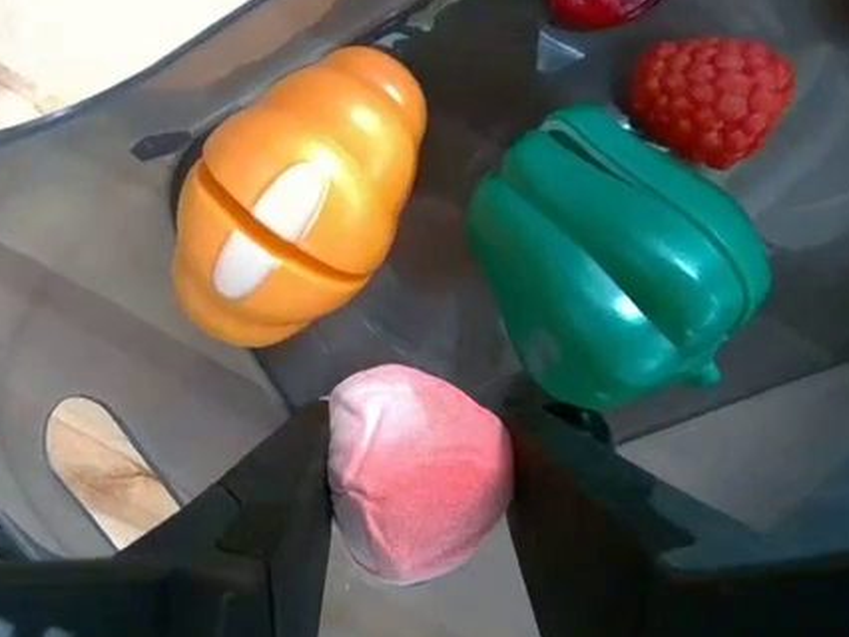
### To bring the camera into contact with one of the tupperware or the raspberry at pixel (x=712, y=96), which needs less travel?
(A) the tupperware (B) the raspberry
(B) the raspberry

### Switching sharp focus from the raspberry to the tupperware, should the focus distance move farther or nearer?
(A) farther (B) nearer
(A) farther

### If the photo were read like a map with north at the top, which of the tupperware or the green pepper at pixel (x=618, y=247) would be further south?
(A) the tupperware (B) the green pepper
(A) the tupperware

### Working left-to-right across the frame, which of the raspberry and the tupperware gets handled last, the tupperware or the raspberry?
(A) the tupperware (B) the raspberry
(A) the tupperware

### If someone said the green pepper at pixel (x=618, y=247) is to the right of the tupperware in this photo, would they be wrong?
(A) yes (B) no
(A) yes

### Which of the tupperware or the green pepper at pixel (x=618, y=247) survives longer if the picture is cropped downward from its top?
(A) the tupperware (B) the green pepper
(A) the tupperware

